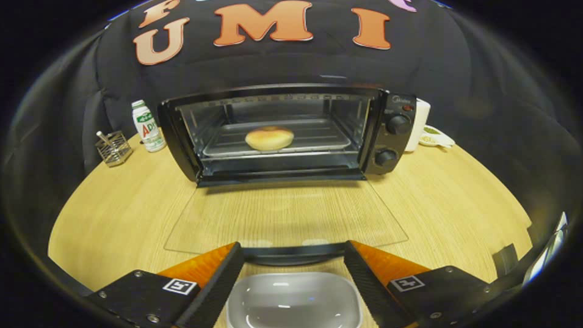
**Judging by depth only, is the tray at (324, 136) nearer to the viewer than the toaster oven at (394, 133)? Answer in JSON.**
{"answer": false}

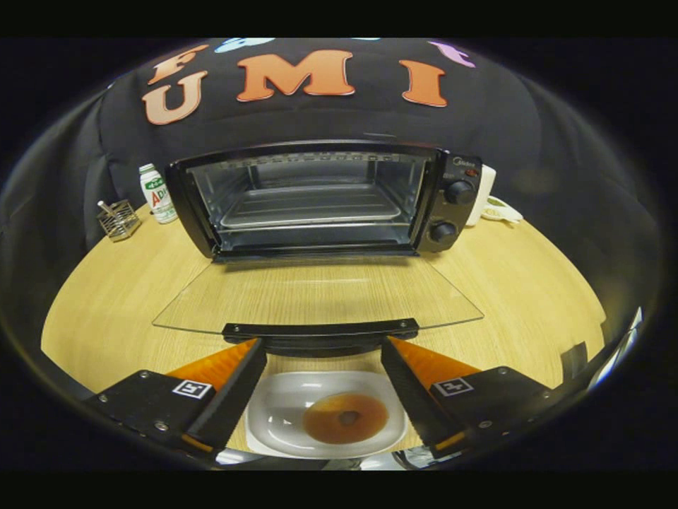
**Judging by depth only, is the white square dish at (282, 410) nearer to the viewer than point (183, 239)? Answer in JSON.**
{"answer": true}

